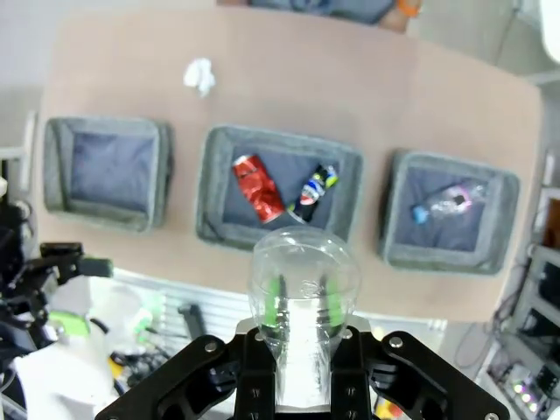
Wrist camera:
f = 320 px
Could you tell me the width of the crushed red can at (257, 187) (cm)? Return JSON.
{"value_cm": 5.9}
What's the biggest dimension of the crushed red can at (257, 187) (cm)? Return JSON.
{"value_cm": 12.9}
